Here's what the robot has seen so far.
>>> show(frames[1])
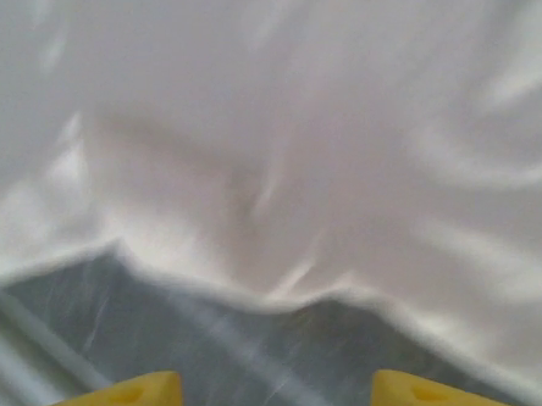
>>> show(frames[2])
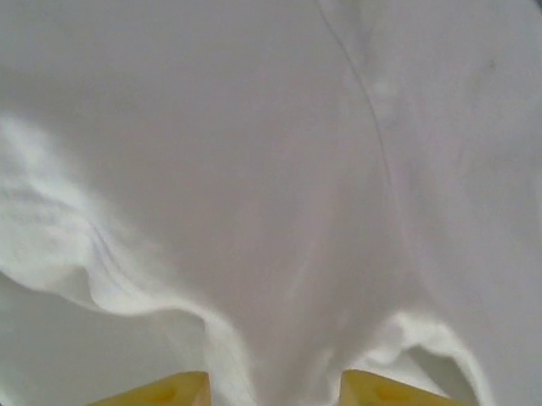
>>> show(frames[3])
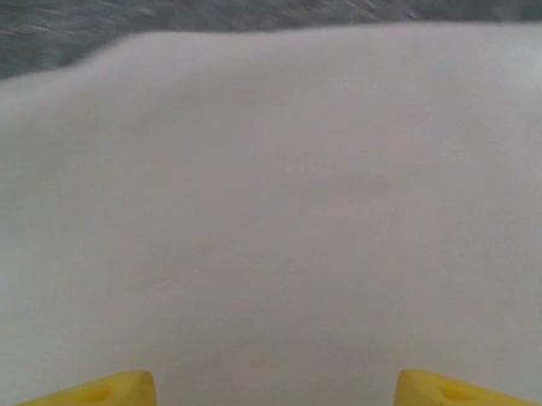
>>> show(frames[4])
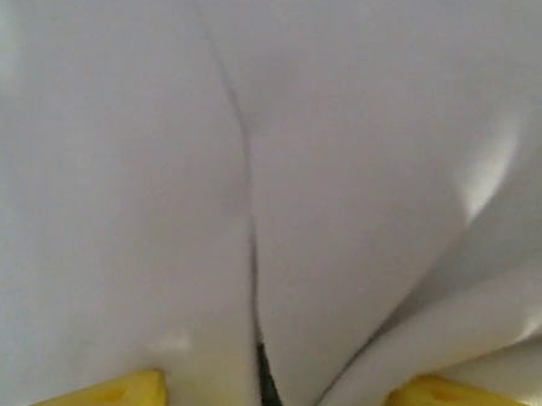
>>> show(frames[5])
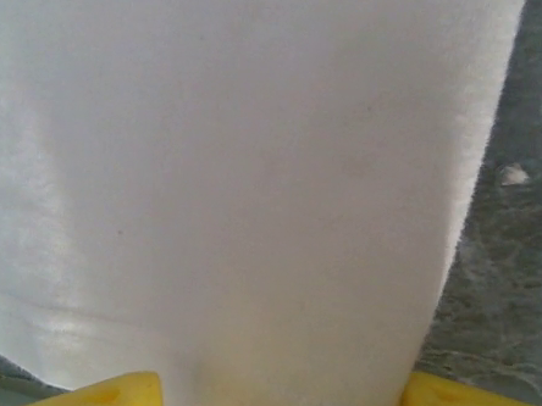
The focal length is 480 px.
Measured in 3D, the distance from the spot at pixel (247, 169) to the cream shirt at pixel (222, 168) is 0.5 cm.
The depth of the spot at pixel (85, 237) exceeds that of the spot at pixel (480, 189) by 2.9 cm.
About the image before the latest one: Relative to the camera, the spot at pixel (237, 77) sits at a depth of 9.4 cm.
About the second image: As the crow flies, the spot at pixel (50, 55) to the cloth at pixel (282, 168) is 8.9 cm.
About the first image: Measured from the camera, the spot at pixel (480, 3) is 16.0 cm away.
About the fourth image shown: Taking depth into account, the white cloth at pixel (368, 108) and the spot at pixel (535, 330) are 4.8 cm apart.
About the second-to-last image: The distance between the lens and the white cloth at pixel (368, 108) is 8.8 cm.
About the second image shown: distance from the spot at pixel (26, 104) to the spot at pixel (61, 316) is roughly 7.0 cm
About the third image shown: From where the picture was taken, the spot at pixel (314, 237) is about 12.4 cm away.
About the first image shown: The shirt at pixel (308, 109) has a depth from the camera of 17.1 cm.
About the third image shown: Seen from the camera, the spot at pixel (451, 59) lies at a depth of 13.3 cm.
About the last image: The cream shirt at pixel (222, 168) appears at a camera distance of 9.5 cm.
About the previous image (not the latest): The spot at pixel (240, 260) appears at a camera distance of 9.3 cm.
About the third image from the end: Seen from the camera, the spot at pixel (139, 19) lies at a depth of 13.1 cm.
